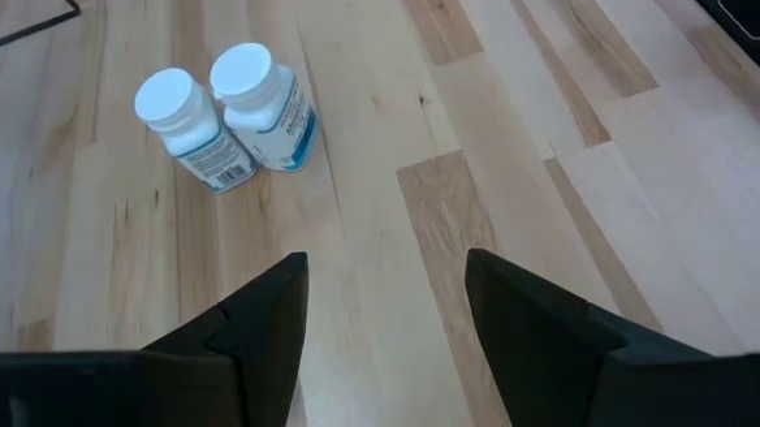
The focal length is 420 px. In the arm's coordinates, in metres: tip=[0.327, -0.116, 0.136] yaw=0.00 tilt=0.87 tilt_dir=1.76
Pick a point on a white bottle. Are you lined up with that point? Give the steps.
White bottle: at (175, 106)
Going straight down, the gripper lands at: (424, 353)
Gap right in the image ≈ -0.125 m
Gap up in the image ≈ 0.128 m
Image right, in the arm's axes = (cos(yaw), sin(yaw)) = (cos(0.00), sin(0.00)) = (1.000, 0.000)
Image up, in the arm's axes = (-sin(yaw), cos(yaw)) = (0.000, 1.000)
Move = gap right × image right + gap up × image up = -0.125 × (1.000, 0.000) + 0.128 × (0.000, 1.000) = (-0.125, 0.128) m
New position = tip + move = (0.327, -0.116) + (-0.125, 0.128) = (0.202, 0.012) m
Length of the move = √((-0.125)² + 0.128²) = 0.179 m
Lined up (within 0.02 m)? 0.179 ≥ 0.02, so no
